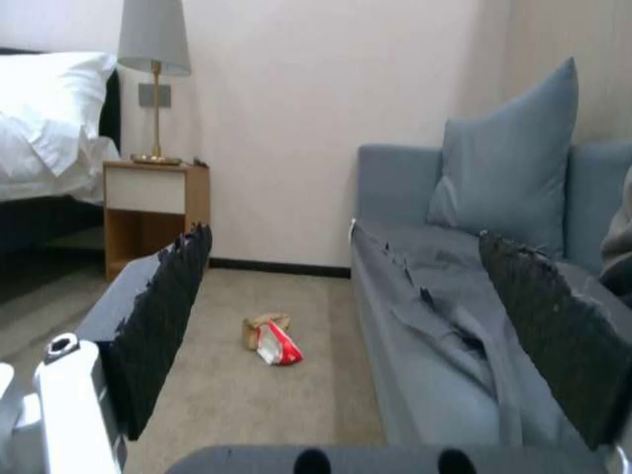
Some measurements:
In the actual world, the red-and-white packet at x=280, y=343 is how far from the point at x=33, y=136?
Answer: Roughly 1.064 meters in a straight line.
In this picture, how far from the camera is the red-and-white packet at x=280, y=343?
Answer: Roughly 1.052 meters from the viewpoint.
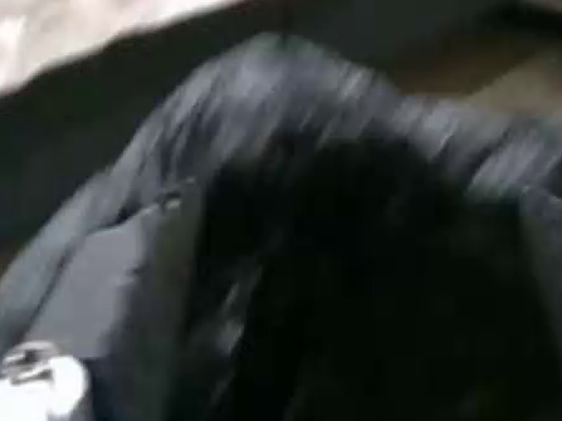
In the actual world, the point at x=79, y=62 is how far from the point at x=110, y=52?
Answer: Roughly 0.030 meters in a straight line.
In this picture, how far from the camera is the point at x=210, y=146?
Answer: Roughly 0.163 meters from the viewpoint.
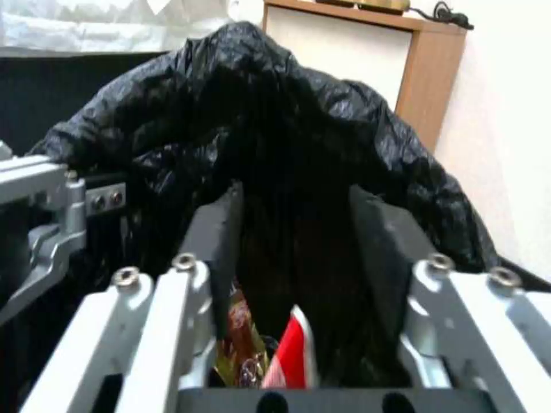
In the actual world, the point at x=20, y=139 is how far from the point at x=134, y=190?
Answer: Roughly 0.568 meters in a straight line.
In this picture, how far from the camera is the point at x=433, y=93?
Answer: Roughly 0.639 meters from the viewpoint.
